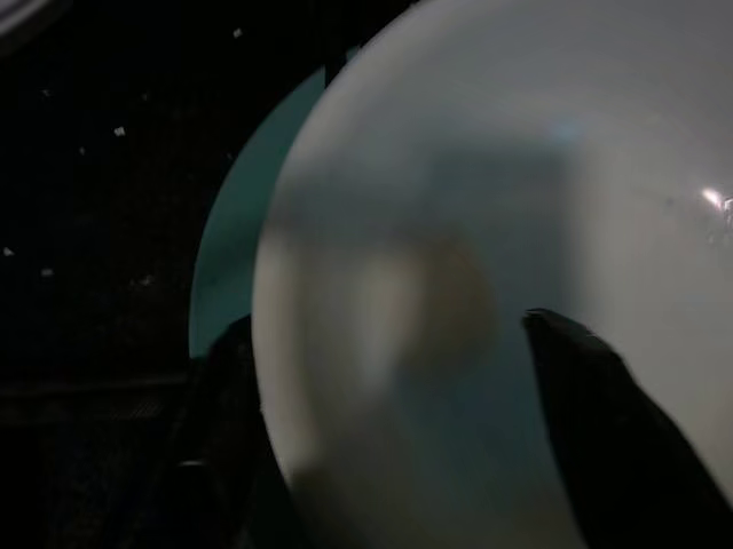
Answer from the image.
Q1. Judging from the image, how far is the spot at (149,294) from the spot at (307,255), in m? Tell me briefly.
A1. Approximately 0.078 m.

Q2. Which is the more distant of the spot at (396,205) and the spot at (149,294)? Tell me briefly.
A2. That would be the spot at (149,294).

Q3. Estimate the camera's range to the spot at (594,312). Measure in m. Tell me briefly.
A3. The camera is 0.124 m from the spot at (594,312).

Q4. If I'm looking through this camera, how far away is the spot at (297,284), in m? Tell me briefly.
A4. Roughly 0.097 m from the viewpoint.

